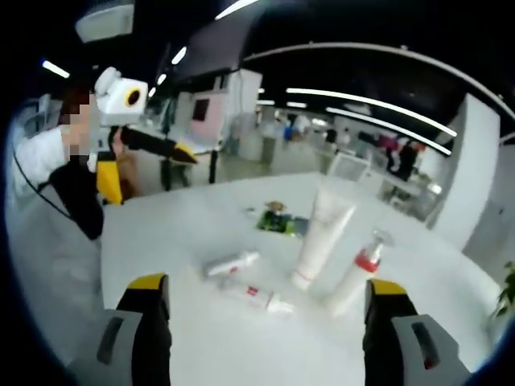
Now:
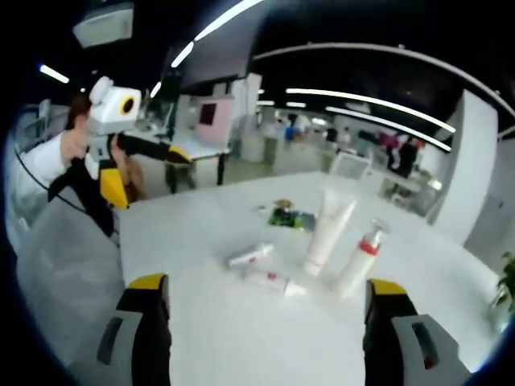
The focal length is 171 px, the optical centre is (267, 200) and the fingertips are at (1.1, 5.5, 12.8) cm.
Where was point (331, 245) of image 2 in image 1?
[325, 253]
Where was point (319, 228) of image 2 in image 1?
[311, 236]
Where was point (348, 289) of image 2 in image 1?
[343, 306]
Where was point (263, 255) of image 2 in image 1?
[247, 264]
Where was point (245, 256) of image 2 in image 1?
[226, 265]
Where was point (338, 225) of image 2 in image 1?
[334, 231]
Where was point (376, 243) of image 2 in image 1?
[376, 258]
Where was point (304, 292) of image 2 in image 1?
[290, 309]
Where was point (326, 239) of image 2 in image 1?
[320, 246]
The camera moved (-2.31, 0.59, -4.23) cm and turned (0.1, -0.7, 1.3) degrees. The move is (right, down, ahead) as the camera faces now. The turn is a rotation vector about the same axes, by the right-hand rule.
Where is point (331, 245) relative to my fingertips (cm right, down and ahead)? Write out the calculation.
Match in image 1: (325, 253)
Lens distortion: small
Without the rotation = (325, 253) rotated by (-0.1, 0.7, -1.3) degrees = (329, 252)
Disparity in y = 252 - 245 = 7 px, too small to triangulate
Depth ≈ 29.1 cm
Right of the camera ≈ 11.7 cm
Down from the camera ≈ 8.3 cm
From the fingertips = (right, down, depth) - fingertips = (11.7, 8.3, 29.1) - (1.1, 5.5, 12.8) = (10.6, 2.8, 16.3) cm
Is that point where the fingertips would close? no
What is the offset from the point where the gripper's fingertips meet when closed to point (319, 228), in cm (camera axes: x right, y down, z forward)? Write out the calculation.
Match in image 1: (311, 236)
Lens distortion: small
Without the rotation = (311, 236) rotated by (-0.1, 0.7, -1.3) degrees = (314, 235)
Disparity in y = 235 - 228 = 7 px, too small to triangulate
Depth ≈ 29.5 cm
Right of the camera ≈ 9.3 cm
Down from the camera ≈ 5.1 cm
From the fingertips = (right, down, depth) - fingertips = (9.3, 5.1, 29.5) - (1.1, 5.5, 12.8) = (8.2, -0.4, 16.7) cm
Is that point where the fingertips would close? no
